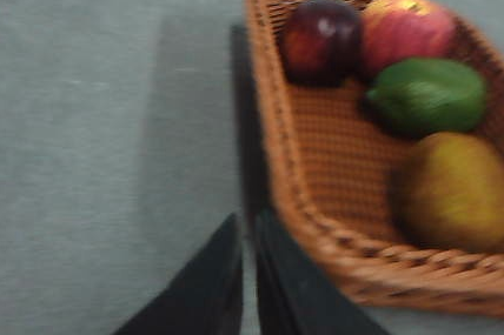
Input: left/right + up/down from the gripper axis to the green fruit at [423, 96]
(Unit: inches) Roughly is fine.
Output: Right: 4in / down: 2in
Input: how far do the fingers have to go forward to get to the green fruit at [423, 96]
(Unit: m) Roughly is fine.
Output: About 0.22m
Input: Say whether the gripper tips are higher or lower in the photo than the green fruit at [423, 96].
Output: Lower
